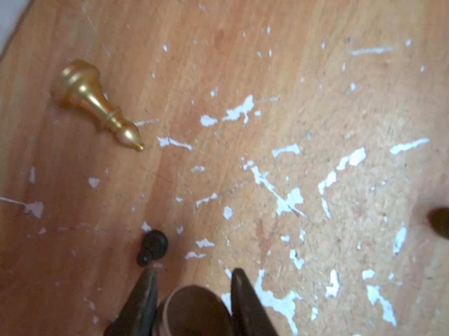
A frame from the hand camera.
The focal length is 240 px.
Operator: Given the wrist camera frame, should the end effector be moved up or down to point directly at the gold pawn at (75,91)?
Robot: It's up.
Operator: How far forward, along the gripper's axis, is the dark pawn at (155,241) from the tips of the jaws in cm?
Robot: 3.7 centimetres from the fingertips.
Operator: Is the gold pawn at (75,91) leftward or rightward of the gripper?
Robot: Confirmed: left.
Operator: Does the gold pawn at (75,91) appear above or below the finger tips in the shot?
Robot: The gold pawn at (75,91) appears above the finger tips in the shot.
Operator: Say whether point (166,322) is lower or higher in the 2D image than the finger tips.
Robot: Point (166,322) is lower in the 2D image.
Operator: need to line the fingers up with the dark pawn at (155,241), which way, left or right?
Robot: Should be left.
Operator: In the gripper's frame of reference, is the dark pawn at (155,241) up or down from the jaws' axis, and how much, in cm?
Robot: The gripper should go 2.0 centimetres down.
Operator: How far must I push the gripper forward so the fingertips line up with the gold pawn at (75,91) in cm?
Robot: Around 6.5 centimetres to go.
